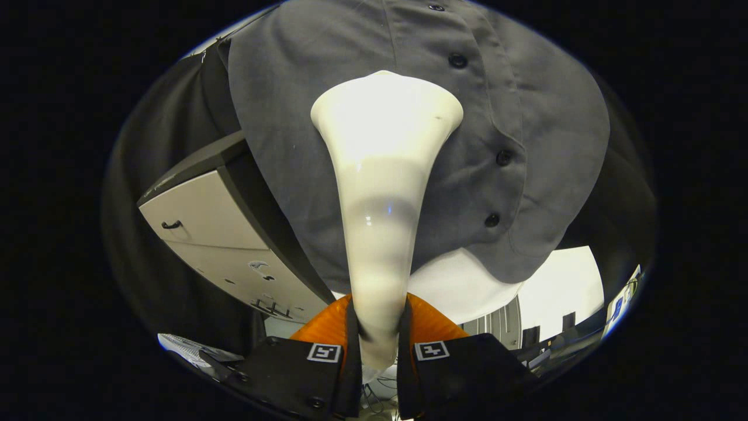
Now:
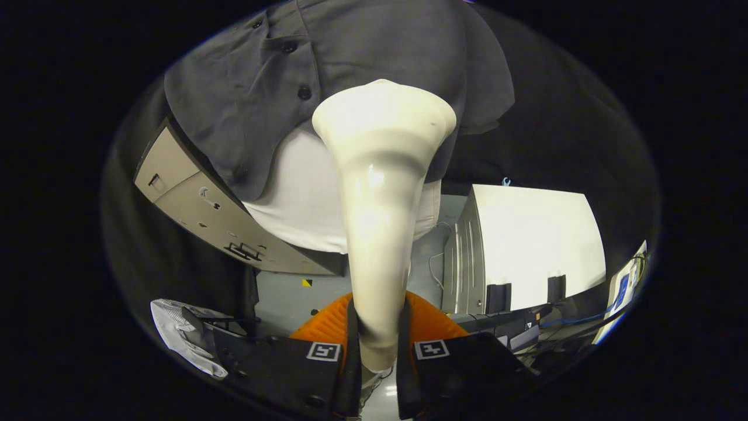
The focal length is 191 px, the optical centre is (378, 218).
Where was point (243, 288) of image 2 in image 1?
[251, 331]
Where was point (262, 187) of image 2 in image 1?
hidden
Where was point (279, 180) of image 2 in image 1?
[413, 280]
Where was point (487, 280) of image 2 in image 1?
[522, 327]
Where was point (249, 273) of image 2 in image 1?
[258, 318]
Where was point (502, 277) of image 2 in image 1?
[533, 322]
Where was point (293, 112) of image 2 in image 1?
[477, 231]
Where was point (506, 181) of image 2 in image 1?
hidden
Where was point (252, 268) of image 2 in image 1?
[261, 313]
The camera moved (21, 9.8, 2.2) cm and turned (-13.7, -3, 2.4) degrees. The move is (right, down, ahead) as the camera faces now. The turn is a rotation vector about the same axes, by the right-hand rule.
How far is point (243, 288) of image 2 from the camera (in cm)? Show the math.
Same point in image 1: (251, 331)
Lens distortion: too large to triangulate
Estimated depth ≈ 100.8 cm
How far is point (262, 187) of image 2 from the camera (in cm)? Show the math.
Same point in image 1: hidden, so can't triangulate
Estimated depth ≈ 24.8 cm
